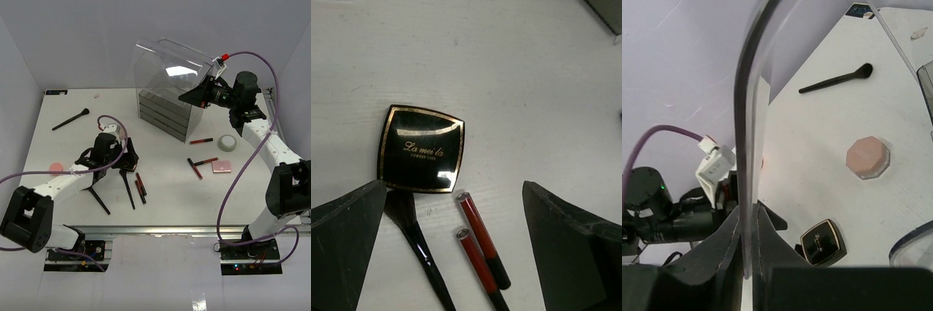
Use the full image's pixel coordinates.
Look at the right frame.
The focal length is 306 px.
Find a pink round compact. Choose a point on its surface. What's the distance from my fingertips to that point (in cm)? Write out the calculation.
Where the fingertips would meet: pixel (750, 211), depth ≈ 14.9 cm
Pink round compact: pixel (868, 158), depth ≈ 47.8 cm
Ahead = object depth − fingertip depth = 47.8 − 14.9 = 32.9 cm
Right of the fingertips ≈ 17.1 cm
Down from the fingertips ≈ -4.6 cm
Total distance = √(ahead² + right² + down²) = √(32.9² + 17.1² + (-4.6)²) = 37.4 cm
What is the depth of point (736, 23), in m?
0.721
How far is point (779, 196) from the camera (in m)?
0.629
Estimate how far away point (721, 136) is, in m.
0.858
